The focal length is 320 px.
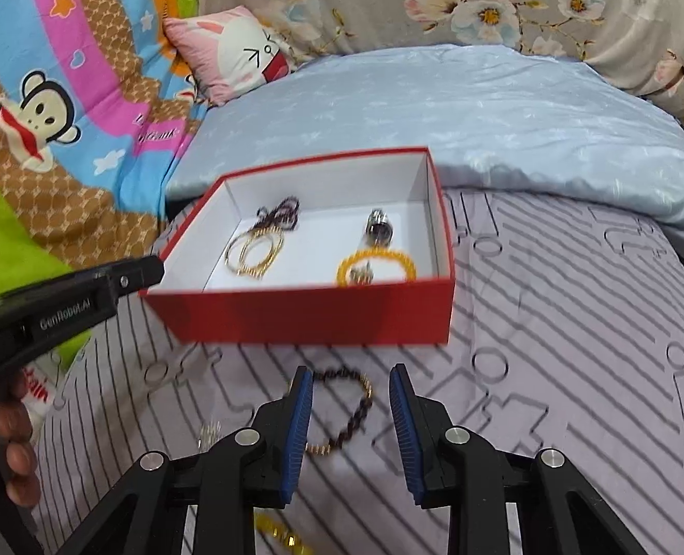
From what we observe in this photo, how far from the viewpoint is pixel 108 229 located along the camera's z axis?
402mm

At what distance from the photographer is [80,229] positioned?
35.8 centimetres

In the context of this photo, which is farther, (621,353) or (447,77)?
(447,77)

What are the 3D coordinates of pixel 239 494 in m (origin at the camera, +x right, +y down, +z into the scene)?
(-0.023, 0.046, 0.055)

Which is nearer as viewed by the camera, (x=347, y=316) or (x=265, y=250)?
(x=347, y=316)

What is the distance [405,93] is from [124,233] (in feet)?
1.81

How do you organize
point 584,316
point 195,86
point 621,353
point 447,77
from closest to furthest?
point 621,353
point 584,316
point 447,77
point 195,86

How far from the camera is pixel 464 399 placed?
0.18 m

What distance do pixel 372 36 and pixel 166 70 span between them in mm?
644

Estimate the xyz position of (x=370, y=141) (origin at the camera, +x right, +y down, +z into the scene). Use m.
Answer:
(0.035, -0.175, 0.386)

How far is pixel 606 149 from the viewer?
0.32 metres

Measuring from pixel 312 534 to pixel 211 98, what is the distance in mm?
967

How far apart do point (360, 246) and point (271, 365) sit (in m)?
0.14

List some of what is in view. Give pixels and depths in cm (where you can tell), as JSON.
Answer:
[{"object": "striped lilac cover", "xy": [581, 390], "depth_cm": 16.0}, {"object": "dark bead bracelet", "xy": [348, 412]}, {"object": "red box", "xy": [307, 314], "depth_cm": 20.0}]

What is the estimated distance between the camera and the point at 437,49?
30.82 inches

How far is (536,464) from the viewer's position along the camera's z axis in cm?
5.9

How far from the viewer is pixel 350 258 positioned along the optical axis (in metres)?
0.28

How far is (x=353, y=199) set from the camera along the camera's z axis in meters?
0.34
